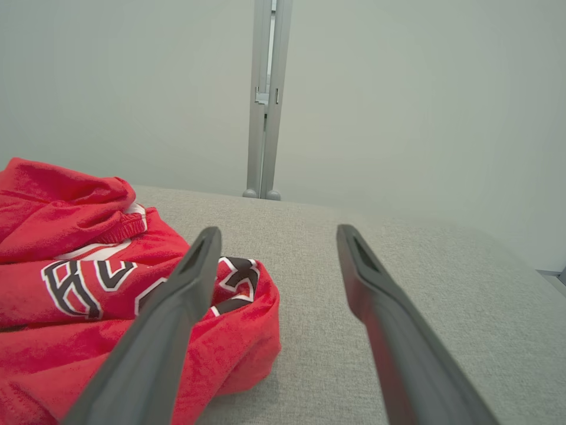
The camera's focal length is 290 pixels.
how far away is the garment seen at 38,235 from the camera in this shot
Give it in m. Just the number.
0.215
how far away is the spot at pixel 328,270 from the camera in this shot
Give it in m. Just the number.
0.320
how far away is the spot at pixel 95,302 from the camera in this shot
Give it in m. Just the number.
0.181
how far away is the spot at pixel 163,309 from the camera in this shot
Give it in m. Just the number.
0.071
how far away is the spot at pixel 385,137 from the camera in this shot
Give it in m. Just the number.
0.727
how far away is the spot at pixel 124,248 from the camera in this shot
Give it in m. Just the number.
0.250
